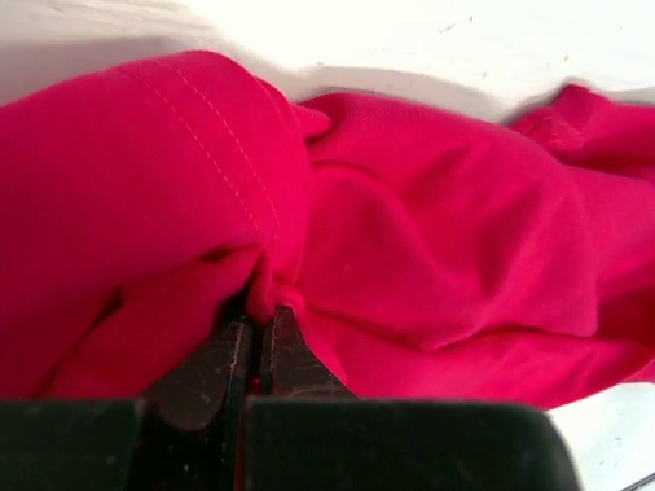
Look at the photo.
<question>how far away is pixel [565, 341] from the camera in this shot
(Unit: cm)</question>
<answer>It's about 25.7 cm away.</answer>
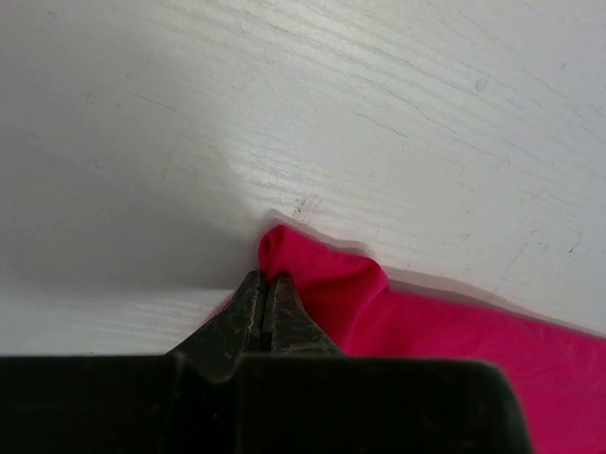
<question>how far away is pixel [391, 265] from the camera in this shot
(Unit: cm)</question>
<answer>It's about 17.1 cm away.</answer>
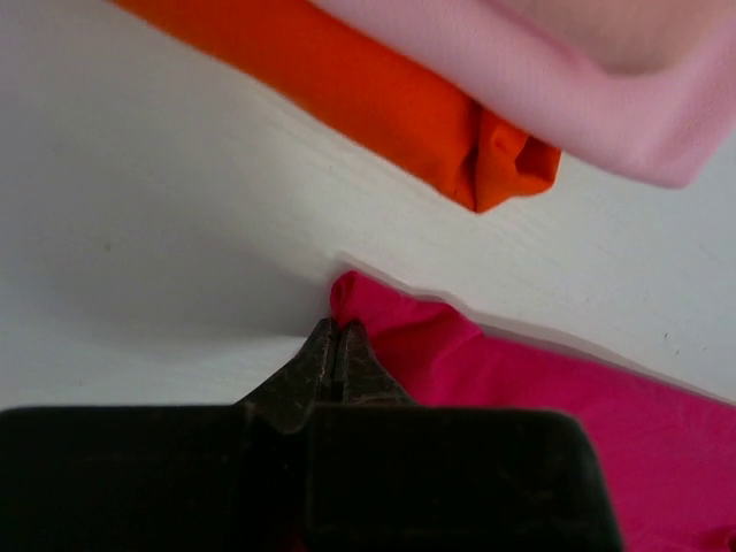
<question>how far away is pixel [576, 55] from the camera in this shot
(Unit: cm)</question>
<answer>It's about 9.0 cm away.</answer>
